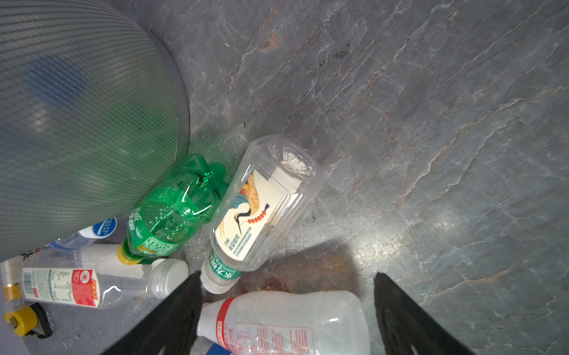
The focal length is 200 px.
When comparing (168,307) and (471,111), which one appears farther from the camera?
(471,111)

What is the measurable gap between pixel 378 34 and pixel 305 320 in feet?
0.73

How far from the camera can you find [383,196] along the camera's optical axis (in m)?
0.18

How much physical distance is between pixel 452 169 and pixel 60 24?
294 mm

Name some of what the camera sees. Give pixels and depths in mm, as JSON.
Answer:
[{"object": "bird-label bottle", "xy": [262, 206], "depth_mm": 141}]

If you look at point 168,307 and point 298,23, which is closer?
point 168,307

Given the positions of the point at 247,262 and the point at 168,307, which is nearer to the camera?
the point at 168,307

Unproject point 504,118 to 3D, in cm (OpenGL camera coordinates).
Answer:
(16.1, 3.7, -14.7)

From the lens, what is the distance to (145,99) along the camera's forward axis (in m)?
0.18

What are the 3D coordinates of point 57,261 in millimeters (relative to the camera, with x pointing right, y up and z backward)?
(-280, -102, -244)

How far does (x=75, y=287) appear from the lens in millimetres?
231

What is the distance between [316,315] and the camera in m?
0.16

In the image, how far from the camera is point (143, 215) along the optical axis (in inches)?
7.42

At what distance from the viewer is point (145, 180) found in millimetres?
201

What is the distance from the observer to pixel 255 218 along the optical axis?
0.481 ft

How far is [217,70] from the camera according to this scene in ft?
0.68

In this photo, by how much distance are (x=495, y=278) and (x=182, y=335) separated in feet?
0.76

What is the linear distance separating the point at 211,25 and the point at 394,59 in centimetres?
17.7
